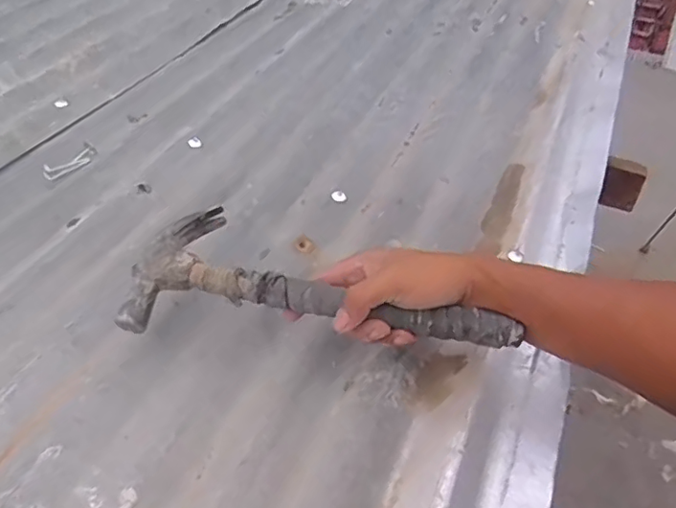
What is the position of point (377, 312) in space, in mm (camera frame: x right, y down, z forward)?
(32, 48, 454)

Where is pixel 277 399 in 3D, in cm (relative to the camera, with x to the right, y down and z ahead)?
(-5.4, 12.8, 49.1)

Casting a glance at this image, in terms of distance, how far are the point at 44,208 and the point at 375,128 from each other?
1.409 ft

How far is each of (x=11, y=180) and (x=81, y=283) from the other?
187 mm

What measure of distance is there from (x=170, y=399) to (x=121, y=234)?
21.0cm

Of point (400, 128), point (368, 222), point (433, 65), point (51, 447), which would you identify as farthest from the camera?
point (433, 65)

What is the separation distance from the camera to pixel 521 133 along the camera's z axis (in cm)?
78.5

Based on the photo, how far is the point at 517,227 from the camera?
0.645 m

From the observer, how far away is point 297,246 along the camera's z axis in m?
0.608

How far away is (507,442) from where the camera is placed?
18.60 inches

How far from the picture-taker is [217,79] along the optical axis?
872mm

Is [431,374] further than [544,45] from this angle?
No

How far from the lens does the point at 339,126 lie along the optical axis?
764 mm

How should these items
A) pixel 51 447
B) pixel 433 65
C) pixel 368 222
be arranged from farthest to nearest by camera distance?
pixel 433 65 → pixel 368 222 → pixel 51 447

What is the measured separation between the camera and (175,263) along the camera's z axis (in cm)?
48.5

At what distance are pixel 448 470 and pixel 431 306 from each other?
0.428ft

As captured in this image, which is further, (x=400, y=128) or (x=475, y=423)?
(x=400, y=128)

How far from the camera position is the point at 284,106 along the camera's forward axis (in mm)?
803

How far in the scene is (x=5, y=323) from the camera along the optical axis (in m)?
0.521

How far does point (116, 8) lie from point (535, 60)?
749 mm

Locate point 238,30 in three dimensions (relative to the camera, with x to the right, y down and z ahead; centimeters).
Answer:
(-17.4, -39.3, 97.7)

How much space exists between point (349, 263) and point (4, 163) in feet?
1.556
